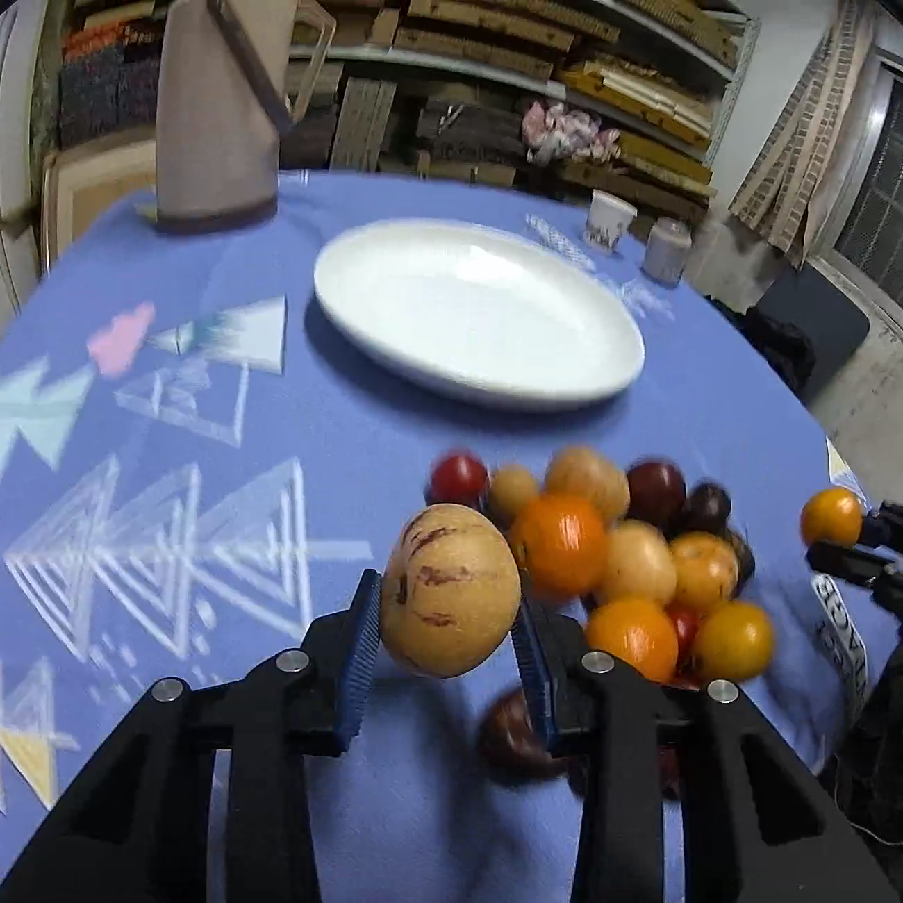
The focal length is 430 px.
In top-left-origin pixel coordinates, would checking whether the y of the dark fruit at (658, 490) is below the y of the small orange fruit at (631, 628) numerically return true?
yes
With y measured upward from the image's bottom edge, which of the tall beige thermos jug at (237, 148) or the small orange fruit at (631, 628) comes first when sorting by y descending?
the tall beige thermos jug
Which direction, right or left, is a sideways-moving arm going if it passes over the tall beige thermos jug at (237, 148) before the dark fruit at (658, 490)?
right
Which way do you tap the small orange fruit at (631, 628), left or right in this view, to open the gap between it and the tan fruit at (450, 581)?
right
Which way in the image should the tan fruit at (450, 581) be dragged so it ends up nearer the small orange fruit at (631, 628), right or left?
right
If the dark fruit at (658, 490) were slid sideways to the farther side edge of the photo, which edge would it reach, right or left?
left
